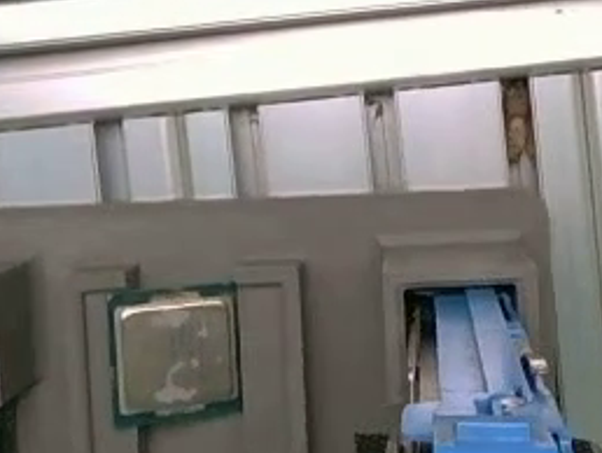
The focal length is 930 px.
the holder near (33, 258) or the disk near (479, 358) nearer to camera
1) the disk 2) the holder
1) the disk
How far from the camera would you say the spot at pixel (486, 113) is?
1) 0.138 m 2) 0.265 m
2) 0.265 m
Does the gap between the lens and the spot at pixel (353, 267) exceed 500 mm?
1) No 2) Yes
1) No
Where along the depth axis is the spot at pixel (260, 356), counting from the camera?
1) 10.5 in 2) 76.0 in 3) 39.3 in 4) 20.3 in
1) 10.5 in
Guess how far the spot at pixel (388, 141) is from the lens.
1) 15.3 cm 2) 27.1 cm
2) 27.1 cm
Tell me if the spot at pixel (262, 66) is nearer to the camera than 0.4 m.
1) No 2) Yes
2) Yes
